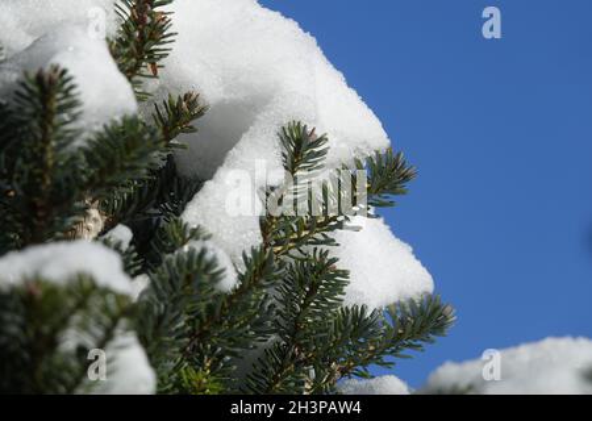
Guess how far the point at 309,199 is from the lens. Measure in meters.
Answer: approximately 0.898 m
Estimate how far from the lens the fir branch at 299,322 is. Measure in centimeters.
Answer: approximately 89.4 cm
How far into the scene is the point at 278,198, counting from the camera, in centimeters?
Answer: approximately 89.3 cm
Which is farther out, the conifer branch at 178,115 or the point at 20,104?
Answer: the conifer branch at 178,115
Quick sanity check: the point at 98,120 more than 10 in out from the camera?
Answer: yes
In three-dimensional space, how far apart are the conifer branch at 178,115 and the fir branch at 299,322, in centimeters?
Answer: approximately 17.7 cm
